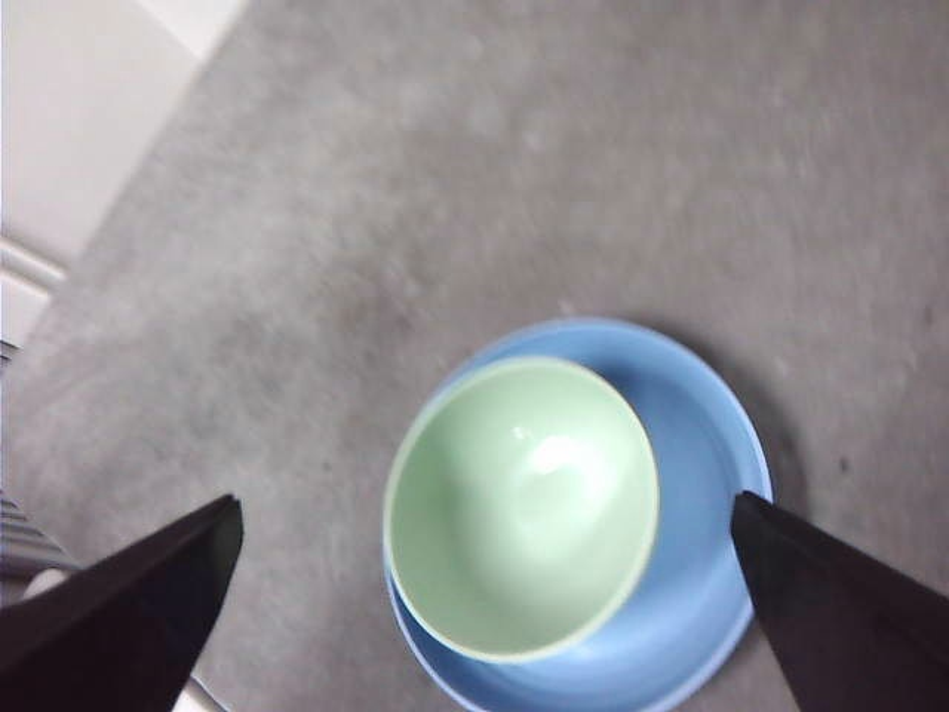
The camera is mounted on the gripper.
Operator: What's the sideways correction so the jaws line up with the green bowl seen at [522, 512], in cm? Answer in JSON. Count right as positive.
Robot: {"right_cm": 1.9}
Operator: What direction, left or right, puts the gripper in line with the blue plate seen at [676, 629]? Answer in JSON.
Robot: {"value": "right"}
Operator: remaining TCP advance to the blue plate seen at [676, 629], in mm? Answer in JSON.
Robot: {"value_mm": 134}
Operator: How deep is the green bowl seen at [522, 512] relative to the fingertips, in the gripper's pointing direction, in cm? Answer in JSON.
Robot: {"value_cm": 20.0}
